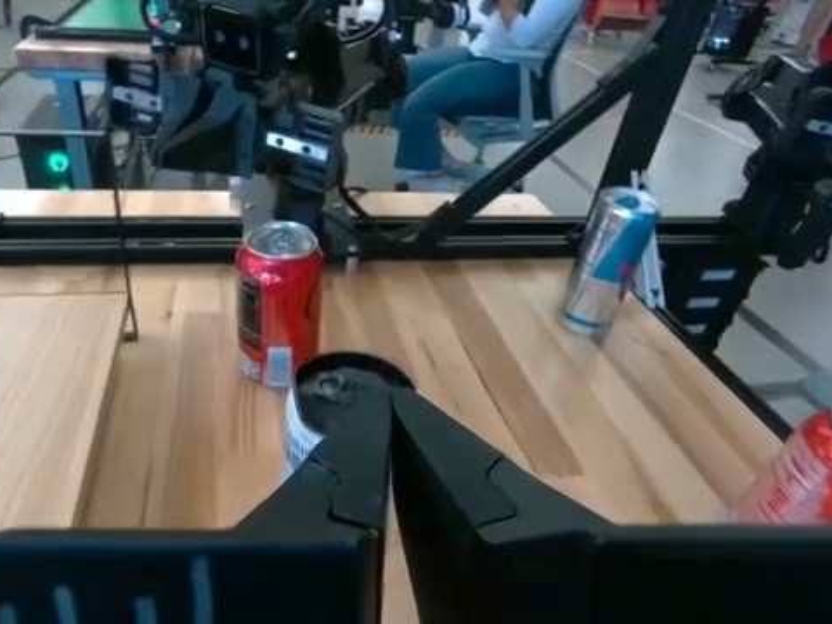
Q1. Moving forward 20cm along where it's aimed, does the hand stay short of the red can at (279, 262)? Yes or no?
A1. Yes.

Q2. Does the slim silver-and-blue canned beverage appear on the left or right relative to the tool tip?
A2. right

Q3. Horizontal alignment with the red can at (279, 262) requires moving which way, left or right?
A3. left

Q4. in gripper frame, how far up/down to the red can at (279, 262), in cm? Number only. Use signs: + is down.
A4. 4.3

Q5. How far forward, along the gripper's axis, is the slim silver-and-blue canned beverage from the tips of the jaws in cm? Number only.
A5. 37.8

